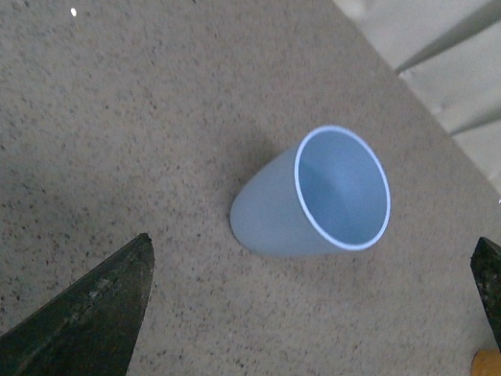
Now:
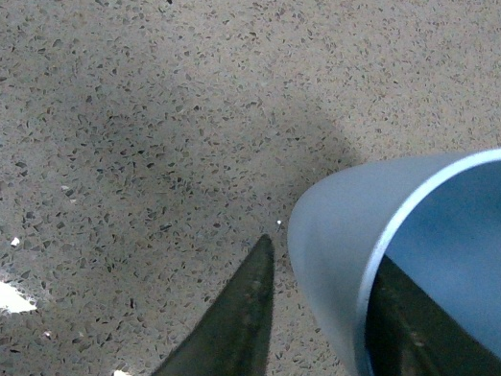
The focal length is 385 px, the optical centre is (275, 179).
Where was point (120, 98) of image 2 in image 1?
[136, 166]
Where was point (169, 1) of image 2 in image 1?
[155, 108]
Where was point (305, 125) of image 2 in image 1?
[243, 170]
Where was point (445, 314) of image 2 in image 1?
on the gripper
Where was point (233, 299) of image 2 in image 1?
on the gripper
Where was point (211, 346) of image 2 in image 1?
on the gripper
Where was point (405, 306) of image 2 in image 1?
on the gripper
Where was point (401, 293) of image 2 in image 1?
on the gripper
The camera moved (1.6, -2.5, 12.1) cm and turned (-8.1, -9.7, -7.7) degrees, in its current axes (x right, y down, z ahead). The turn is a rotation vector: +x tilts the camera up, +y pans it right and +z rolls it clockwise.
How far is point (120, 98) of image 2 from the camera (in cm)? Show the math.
Same point in image 1: (136, 166)
Lens distortion: small
With the camera's turn undone = (136, 166) rotated by (8.1, 9.7, 7.7) degrees = (211, 99)
Shift in x = 211 - 120 = 91 px
Pixels from centre = 211 - 275 = -64 px
Depth = (focal length × move right - pixels from centre × move ahead) / shift = (385 × 1.6 - (-64) × 12.1) / 91 = (616 - (-774.4)) / 91 = 1390.4 / 91 = 15.3 cm
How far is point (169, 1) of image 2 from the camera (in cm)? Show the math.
Same point in image 1: (155, 108)
Lens distortion: small
With the camera's turn undone = (155, 108) rotated by (8.1, 9.7, 7.7) degrees = (234, 42)
Shift in x = 234 - 169 = 65 px
Pixels from centre = 234 - 275 = -41 px
Depth = (focal length × move right - pixels from centre × move ahead) / shift = (385 × 1.6 - (-41) × 12.1) / 65 = (616 - (-496.1)) / 65 = 1112.1 / 65 = 17.1 cm
